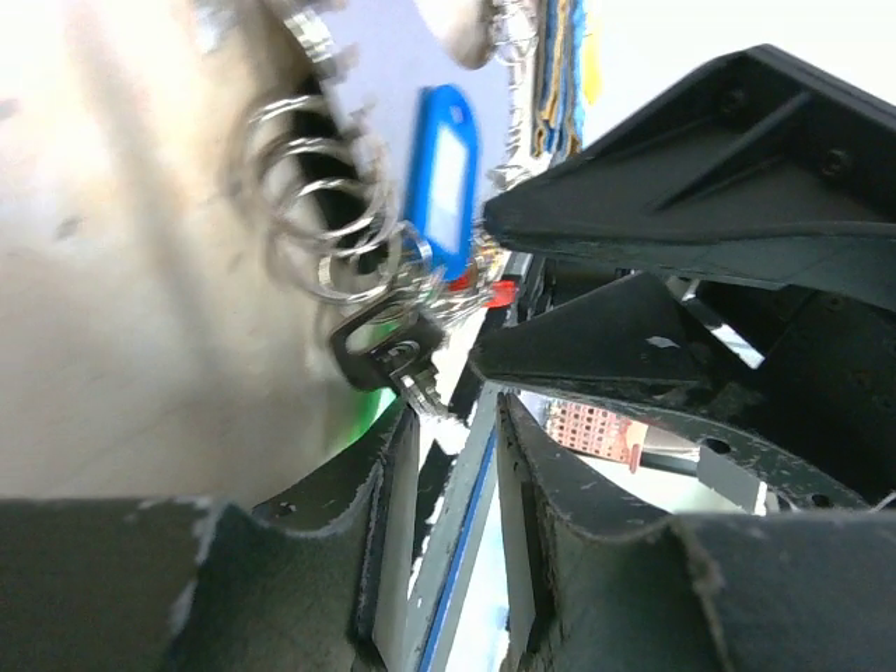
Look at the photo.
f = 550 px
how far is the blue tag away from the gripper tips
(Unit: metres) Answer in JSON.
Answer: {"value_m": 0.057}
